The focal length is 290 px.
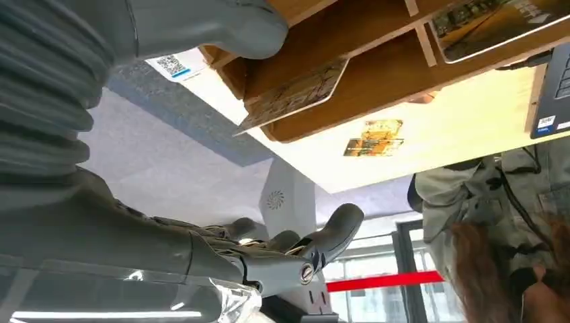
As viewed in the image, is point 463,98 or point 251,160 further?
point 251,160

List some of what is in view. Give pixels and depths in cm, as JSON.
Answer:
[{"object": "box", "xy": [376, 75], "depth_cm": 16.2}, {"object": "patterned card", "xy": [296, 94], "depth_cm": 14.2}]

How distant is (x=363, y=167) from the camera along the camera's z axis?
54.4 cm

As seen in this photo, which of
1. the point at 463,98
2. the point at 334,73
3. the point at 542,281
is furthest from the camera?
the point at 542,281

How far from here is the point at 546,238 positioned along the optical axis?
660 millimetres

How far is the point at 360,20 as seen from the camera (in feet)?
0.487

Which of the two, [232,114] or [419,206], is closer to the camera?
[232,114]

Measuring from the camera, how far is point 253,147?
2.060 meters

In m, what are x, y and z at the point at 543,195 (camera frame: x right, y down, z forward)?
(0.617, 0.076, 0.688)

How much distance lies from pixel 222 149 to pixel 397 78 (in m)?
1.985

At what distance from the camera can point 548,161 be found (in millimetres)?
682

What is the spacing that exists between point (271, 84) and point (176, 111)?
1.650 m

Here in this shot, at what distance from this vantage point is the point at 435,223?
2.761ft

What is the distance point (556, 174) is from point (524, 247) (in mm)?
188

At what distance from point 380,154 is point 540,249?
50.3 cm

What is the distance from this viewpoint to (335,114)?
168 mm

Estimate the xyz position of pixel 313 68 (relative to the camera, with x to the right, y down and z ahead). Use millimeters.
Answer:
(15, -50, 153)

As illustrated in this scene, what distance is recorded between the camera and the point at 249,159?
2.228 meters
